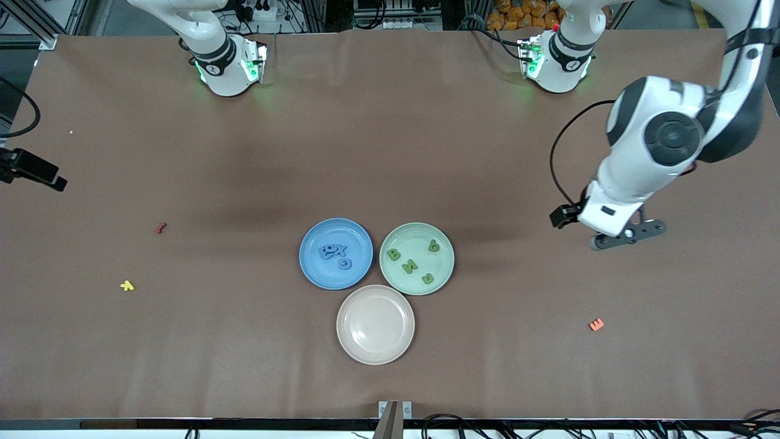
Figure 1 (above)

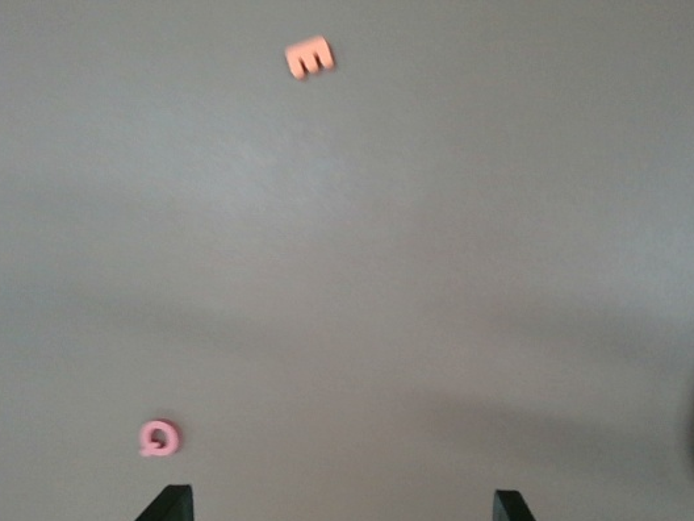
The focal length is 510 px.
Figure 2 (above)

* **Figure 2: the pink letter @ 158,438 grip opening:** 37 millimeters
